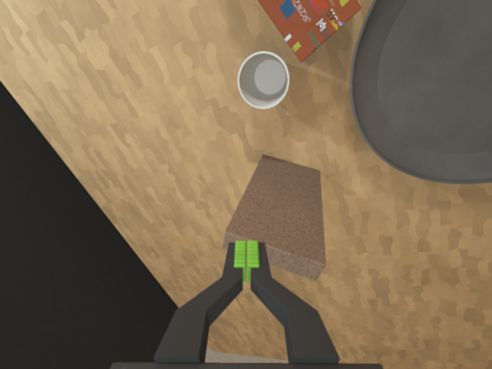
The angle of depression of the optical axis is 56°.
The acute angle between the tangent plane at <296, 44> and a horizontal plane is 0°.
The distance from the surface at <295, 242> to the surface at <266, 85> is 6.9 inches.
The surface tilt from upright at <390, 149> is 62°.
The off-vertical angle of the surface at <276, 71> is 90°.
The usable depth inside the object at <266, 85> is 1.6 inches.
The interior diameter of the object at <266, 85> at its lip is 1.8 inches.
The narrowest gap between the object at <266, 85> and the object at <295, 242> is 2.7 inches.
